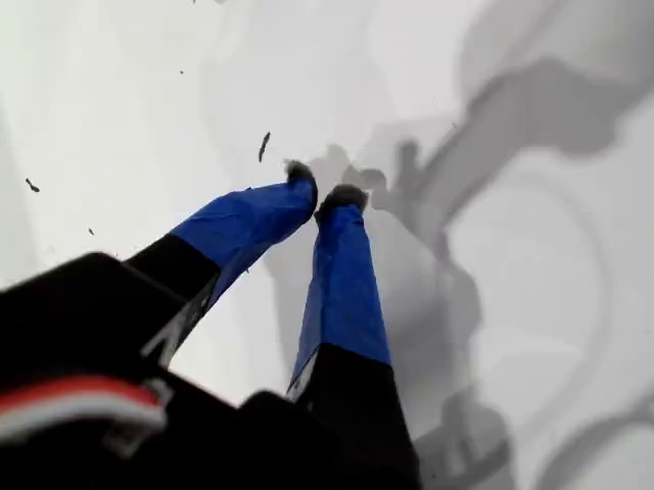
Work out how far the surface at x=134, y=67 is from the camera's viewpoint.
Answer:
18.5 centimeters.
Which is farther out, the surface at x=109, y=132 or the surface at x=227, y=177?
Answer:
The surface at x=109, y=132.
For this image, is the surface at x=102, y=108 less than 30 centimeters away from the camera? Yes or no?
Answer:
Yes.
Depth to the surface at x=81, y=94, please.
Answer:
20.5 centimeters.
